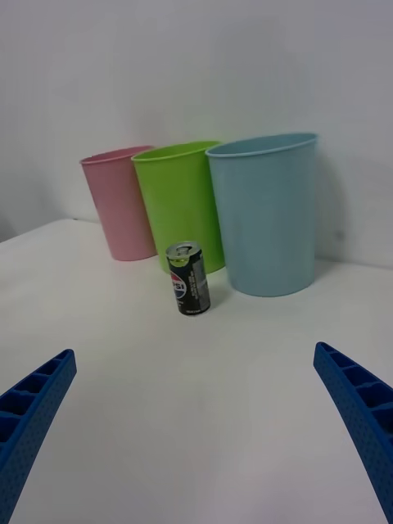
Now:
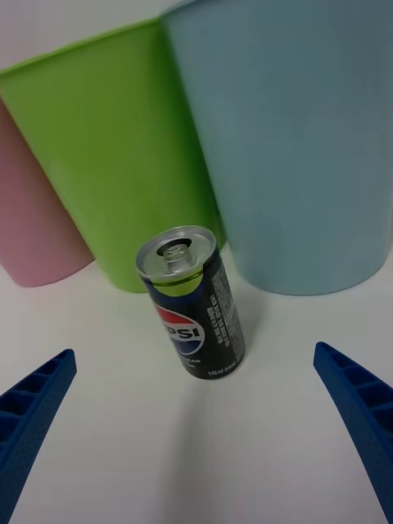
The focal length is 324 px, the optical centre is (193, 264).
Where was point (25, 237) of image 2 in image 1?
[125, 231]
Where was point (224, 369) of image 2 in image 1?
[193, 311]
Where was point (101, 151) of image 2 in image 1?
[171, 200]
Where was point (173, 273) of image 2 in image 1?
[179, 256]
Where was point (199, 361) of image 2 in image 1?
[182, 303]
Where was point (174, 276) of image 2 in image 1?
[178, 257]
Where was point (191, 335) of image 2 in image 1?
[180, 287]
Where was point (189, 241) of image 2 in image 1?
[191, 247]
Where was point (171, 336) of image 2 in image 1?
[173, 287]
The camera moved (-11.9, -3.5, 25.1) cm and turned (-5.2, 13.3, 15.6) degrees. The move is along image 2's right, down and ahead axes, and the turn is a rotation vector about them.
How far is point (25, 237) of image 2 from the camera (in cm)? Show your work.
In image 1: (125, 231)
Lens distortion: small
With the camera's turn undone = (125, 231) rotated by (5.2, -13.3, -15.6) degrees = (29, 229)
Shift in y = 229 − 237 = -8 px, too small to triangulate
Depth by eye ≈ 38.0 cm
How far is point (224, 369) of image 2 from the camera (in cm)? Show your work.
In image 1: (193, 311)
Lens distortion: small
With the camera's turn undone = (193, 311) rotated by (5.2, -13.3, -15.6) degrees = (127, 291)
Shift in x = 127 − 224 = -97 px
Pixels from centre = 127 − 193 = -66 px
Depth = (focal length × move right − pixels from centre × move ahead) / shift = (324 × (-11.9) − (-66) × 25.1) / (-97) = (-3855.6 − (-1656.6)) / (-97) = -2199 / (-97) = 22.7 cm
